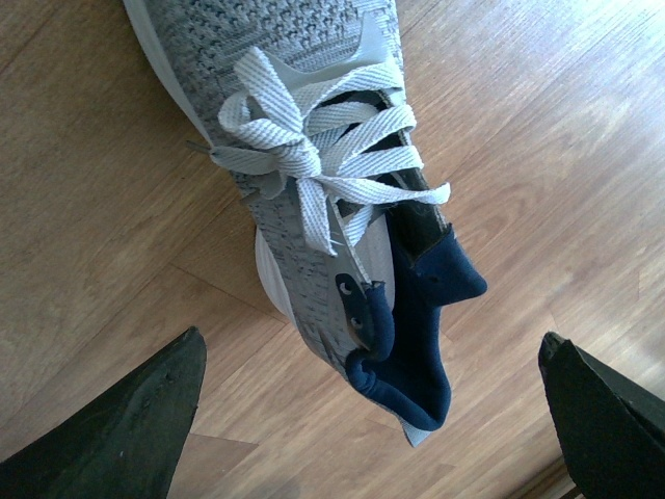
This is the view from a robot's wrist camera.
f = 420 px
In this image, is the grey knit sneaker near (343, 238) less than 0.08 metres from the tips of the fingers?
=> Yes
